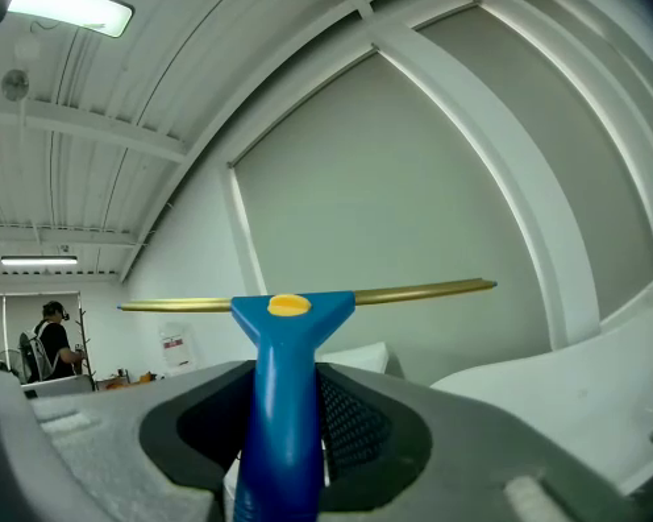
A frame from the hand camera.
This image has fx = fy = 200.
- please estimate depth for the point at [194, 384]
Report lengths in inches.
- Relative to the camera, the point at [194, 384] sits at a depth of 2.4 inches.
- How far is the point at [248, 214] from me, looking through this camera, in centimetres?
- The estimated depth of the point at [248, 214] from the camera is 153.3 centimetres.
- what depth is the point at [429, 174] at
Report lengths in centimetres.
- The distance between the lens and the point at [429, 174] is 97.8 centimetres.
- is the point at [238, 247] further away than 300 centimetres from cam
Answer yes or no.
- no
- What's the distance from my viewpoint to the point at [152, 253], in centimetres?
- From where the picture was taken, the point at [152, 253] is about 223.1 centimetres away.
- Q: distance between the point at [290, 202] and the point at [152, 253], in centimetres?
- Straight-line distance, the point at [290, 202] to the point at [152, 253]: 245.4 centimetres.
